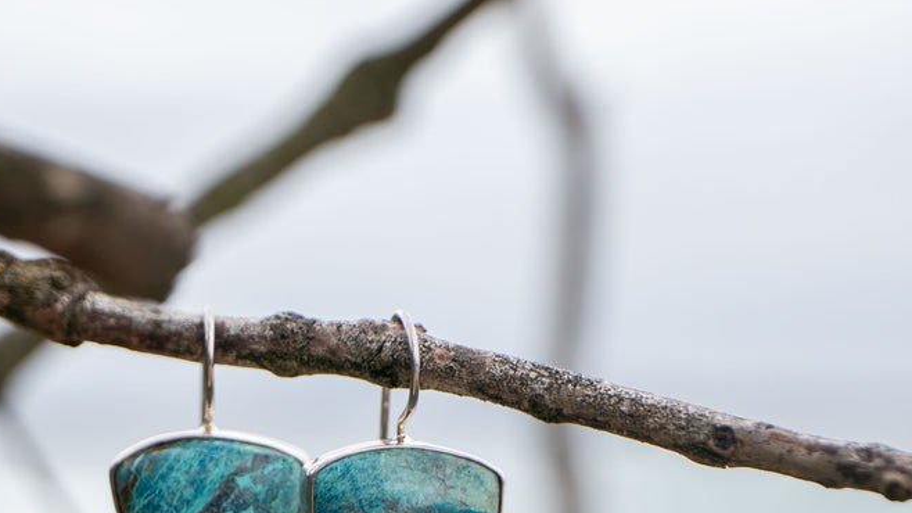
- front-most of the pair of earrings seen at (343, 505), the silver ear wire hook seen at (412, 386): silver ear wire hook
